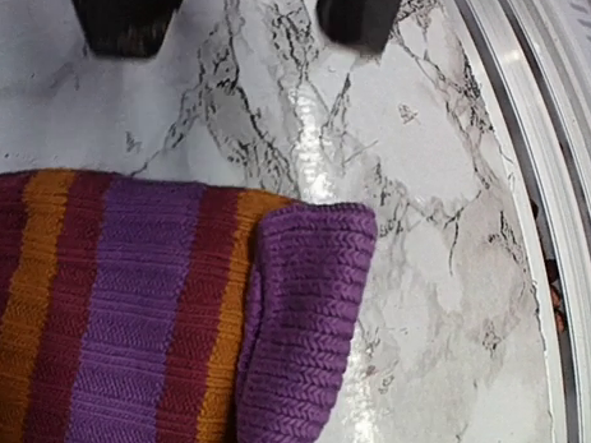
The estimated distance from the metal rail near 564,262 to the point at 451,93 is 75 mm.
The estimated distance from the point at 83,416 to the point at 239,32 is 116 mm.
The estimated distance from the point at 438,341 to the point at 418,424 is 25 mm.
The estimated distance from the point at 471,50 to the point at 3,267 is 172 mm.
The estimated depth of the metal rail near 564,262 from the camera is 140 mm.
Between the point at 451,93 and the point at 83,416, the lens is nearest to the point at 83,416.
